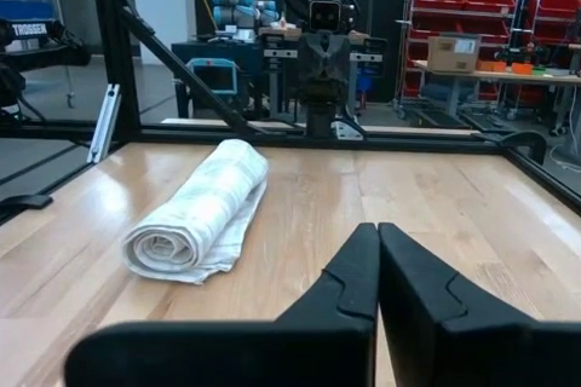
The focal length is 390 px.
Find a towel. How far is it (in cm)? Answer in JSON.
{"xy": [183, 243], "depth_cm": 36.1}
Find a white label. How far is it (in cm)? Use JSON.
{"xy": [465, 44], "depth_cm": 280.7}
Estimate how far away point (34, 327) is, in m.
0.309
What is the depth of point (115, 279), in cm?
36.7
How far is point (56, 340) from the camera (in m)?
0.298
